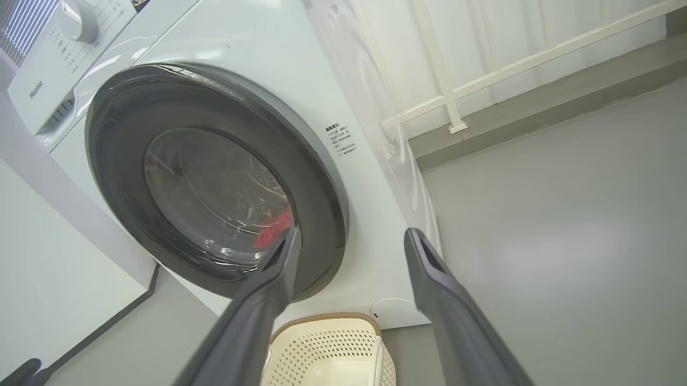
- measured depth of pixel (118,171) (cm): 45.3
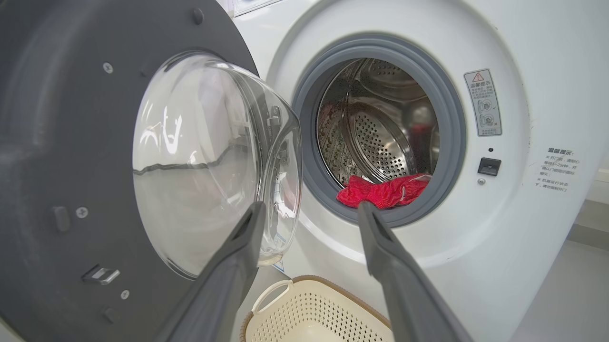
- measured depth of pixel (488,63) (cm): 26.1
